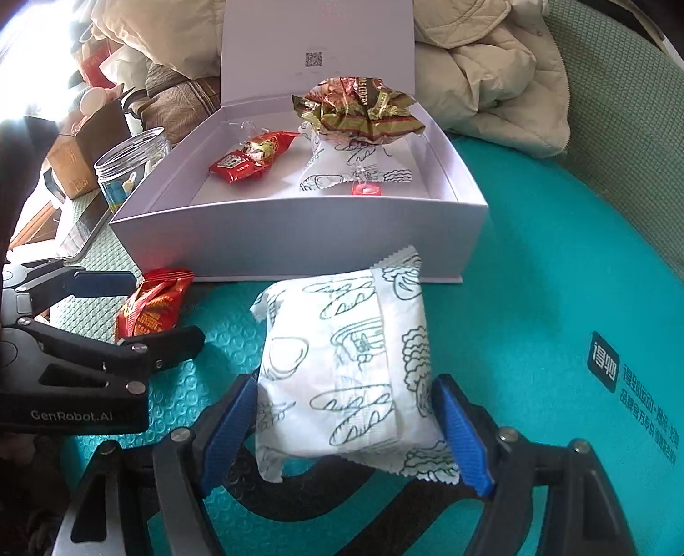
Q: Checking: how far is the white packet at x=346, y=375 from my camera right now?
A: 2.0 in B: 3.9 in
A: B
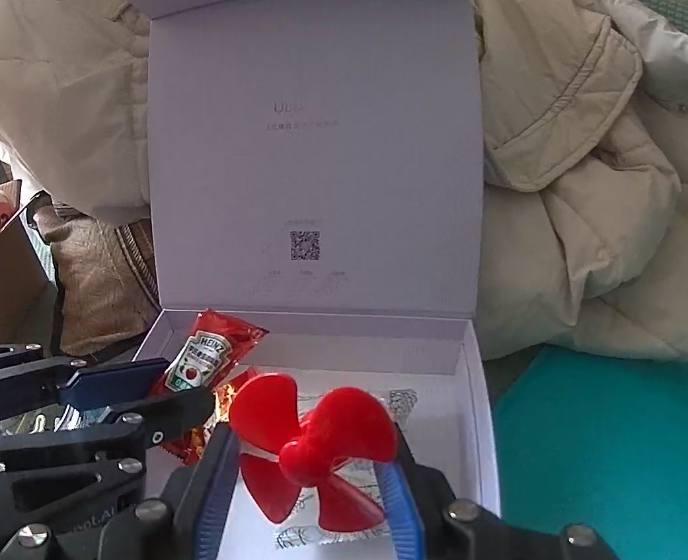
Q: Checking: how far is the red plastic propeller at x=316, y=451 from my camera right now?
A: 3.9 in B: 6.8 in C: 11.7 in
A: A
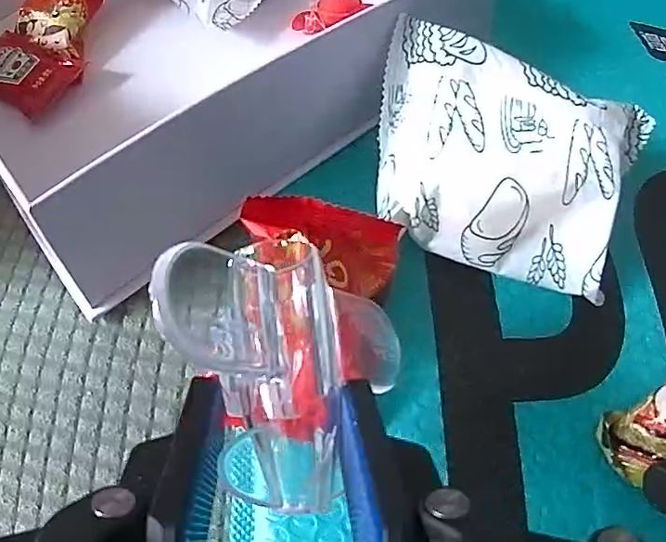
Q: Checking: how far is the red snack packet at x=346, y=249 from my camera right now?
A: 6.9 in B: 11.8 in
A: A
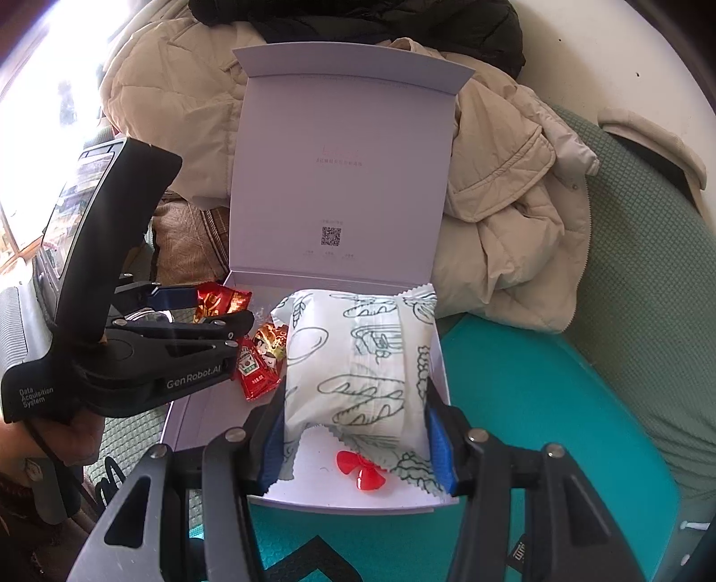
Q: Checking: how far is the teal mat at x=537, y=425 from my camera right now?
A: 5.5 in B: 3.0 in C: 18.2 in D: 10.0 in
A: D
